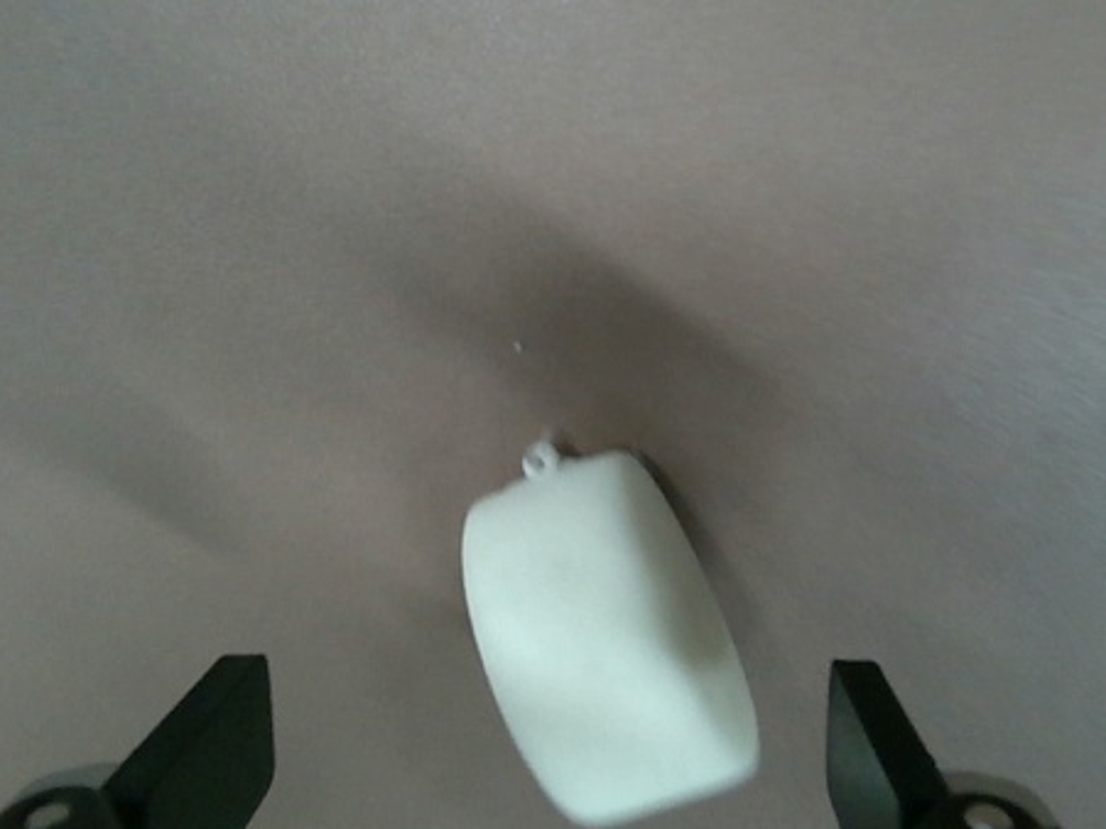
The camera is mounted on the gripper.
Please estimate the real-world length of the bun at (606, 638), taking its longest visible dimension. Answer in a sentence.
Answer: It measures roughly 2.7 inches.
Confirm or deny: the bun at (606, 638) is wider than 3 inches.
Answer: No
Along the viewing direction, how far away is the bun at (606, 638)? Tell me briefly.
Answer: Somewhere near 6.2 inches.
